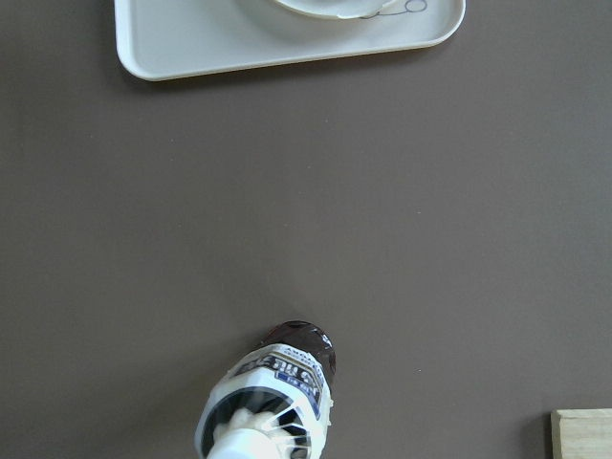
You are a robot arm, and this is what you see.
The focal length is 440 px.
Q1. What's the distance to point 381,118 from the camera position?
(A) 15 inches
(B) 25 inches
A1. (A)

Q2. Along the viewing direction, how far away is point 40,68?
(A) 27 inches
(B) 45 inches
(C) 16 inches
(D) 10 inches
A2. (C)

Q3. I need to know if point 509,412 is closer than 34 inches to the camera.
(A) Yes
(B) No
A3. (A)

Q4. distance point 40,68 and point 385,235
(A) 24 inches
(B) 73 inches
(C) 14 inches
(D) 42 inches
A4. (C)

